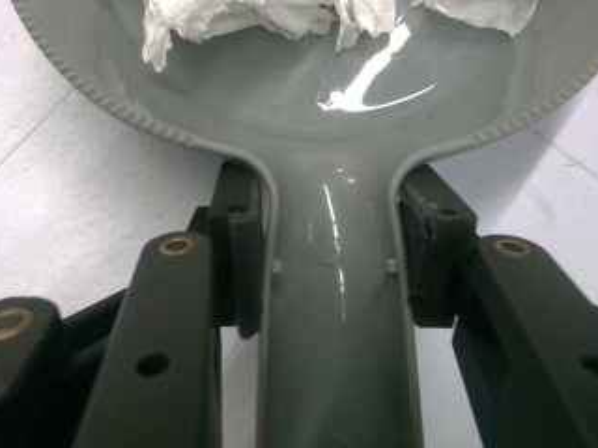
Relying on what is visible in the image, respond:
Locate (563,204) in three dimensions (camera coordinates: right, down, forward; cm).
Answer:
(8.0, -0.6, 12.2)

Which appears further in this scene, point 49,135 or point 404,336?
point 49,135

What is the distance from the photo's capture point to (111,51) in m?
0.109

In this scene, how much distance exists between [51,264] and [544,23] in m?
0.160

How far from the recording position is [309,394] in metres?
0.082

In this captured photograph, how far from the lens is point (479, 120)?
10.5 cm

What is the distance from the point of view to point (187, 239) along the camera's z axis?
3.05 inches

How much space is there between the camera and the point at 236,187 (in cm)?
9.0

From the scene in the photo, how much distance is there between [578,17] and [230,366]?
134 mm

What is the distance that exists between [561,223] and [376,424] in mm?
85

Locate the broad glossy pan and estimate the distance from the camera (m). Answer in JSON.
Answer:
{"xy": [292, 96], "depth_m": 0.120}

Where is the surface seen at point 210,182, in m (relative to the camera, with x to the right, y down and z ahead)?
(-0.027, -0.013, 0.124)

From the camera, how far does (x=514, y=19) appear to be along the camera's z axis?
12.2cm

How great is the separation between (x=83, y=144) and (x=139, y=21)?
0.041 m

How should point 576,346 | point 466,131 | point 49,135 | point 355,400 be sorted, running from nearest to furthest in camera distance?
point 576,346, point 355,400, point 466,131, point 49,135

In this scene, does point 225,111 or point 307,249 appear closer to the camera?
point 307,249

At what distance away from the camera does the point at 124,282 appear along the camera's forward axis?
0.119m

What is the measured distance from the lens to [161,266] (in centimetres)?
7.0
